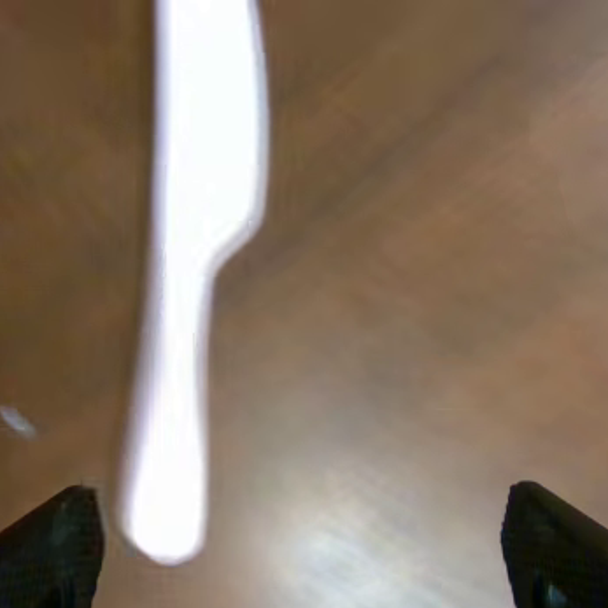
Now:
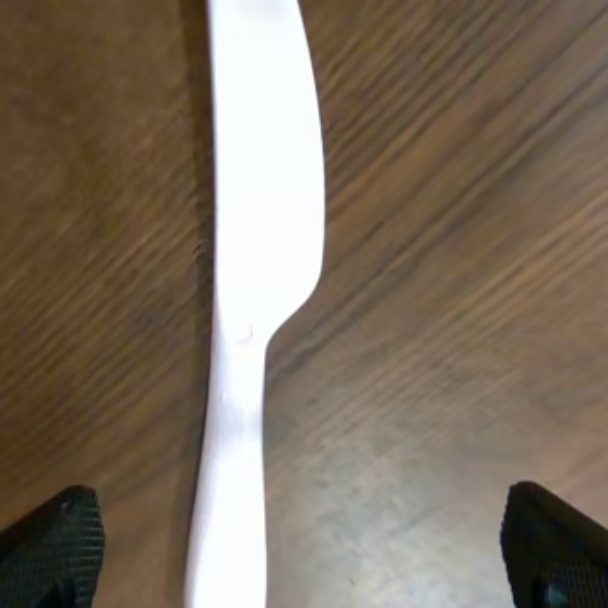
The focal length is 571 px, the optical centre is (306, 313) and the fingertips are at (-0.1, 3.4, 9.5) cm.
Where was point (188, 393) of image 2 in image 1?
[124, 315]
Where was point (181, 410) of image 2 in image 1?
[114, 326]
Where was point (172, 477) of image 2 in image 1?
[107, 396]
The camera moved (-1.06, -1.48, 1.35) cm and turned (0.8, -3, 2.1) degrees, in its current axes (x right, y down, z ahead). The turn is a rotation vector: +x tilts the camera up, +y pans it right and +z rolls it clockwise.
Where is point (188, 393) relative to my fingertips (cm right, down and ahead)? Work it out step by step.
Same point in image 1: (124, 315)
Lens distortion: small
Corrected for the turn = (124, 315) rotated by (-0.8, 3, -2.1) degrees = (157, 329)
Disparity in y = 329 − 393 = -64 px
Pixels from centre = 329 − 313 = 16 px
Depth = (focal length × move down − pixels from centre × move ahead) ÷ disparity = (571 × (-1.48) − 16 × 1.35) ÷ (-64) = (-845.08 − 21.6) ÷ (-64) = -866.68 ÷ (-64) = 13.5 cm
Right of the camera = (x − centre x) × depth ÷ focal length = (188 − 306) × 13.5 ÷ 571 = -2.8 cm
Down from the camera = (y − centre y) × depth ÷ focal length = (393 − 313) × 13.5 ÷ 571 = 1.9 cm
From the fingertips = (right, down, depth) − fingertips = (-2.8, 1.9, 13.5) − (-0.1, 3.4, 9.5) = (-2.7, -1.5, 4.0) cm
Between the fingers? no
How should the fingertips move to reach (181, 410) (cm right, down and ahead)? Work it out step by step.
Same point in image 1: (114, 326)
Lens distortion: small
Corrected for the turn = (114, 326) rotated by (-0.8, 3, -2.1) degrees = (147, 340)
Disparity in y = 340 − 410 = -70 px
Pixels from centre = 340 − 313 = 27 px
Depth = (focal length × move down − pixels from centre × move ahead) ÷ disparity = (571 × (-1.48) − 27 × 1.35) ÷ (-70) = (-845.08 − 36.45) ÷ (-70) = -881.53 ÷ (-70) = 12.6 cm
Right of the camera = (x − centre x) × depth ÷ focal length = (181 − 306) × 12.6 ÷ 571 = -2.8 cm
Down from the camera = (y − centre y) × depth ÷ focal length = (410 − 313) × 12.6 ÷ 571 = 2.1 cm
From the fingertips = (right, down, depth) − fingertips = (-2.8, 2.1, 12.6) − (-0.1, 3.4, 9.5) = (-2.7, -1.3, 3.1) cm
Between the fingers? no
